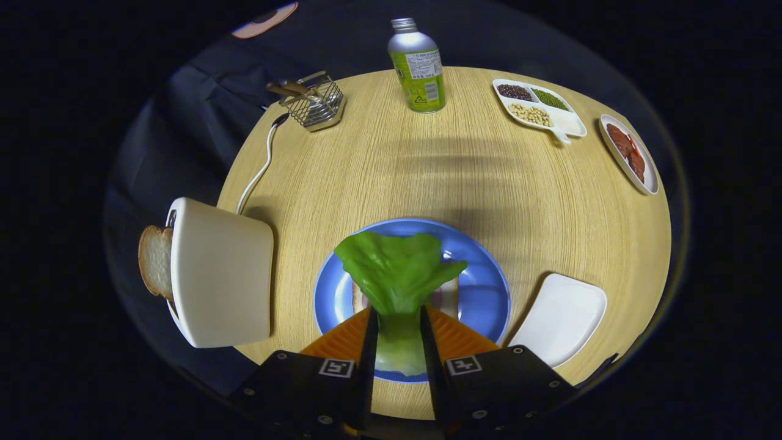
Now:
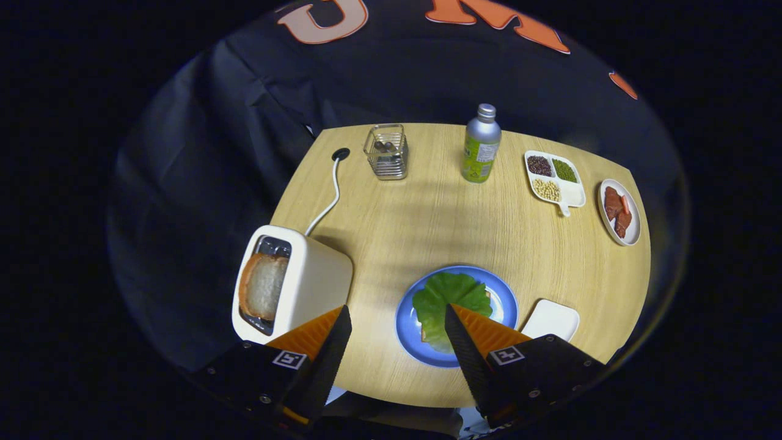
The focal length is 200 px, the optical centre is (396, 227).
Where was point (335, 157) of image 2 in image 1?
[273, 124]
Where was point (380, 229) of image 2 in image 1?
[305, 186]
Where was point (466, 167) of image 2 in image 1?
[407, 93]
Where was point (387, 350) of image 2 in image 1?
hidden
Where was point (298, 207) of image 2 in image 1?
[237, 181]
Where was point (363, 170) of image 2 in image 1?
[297, 128]
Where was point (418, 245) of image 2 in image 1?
[348, 199]
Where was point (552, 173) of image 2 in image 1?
[534, 99]
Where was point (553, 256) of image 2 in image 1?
[558, 201]
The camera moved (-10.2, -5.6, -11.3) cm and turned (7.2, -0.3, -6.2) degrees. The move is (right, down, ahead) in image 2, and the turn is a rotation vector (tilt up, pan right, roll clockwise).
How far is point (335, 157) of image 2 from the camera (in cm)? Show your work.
Match in image 1: (273, 124)
Lens distortion: too large to triangulate
Estimated depth: about 52.9 cm
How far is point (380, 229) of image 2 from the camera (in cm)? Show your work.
Match in image 1: (305, 186)
Lens distortion: too large to triangulate
Estimated depth: about 40.6 cm
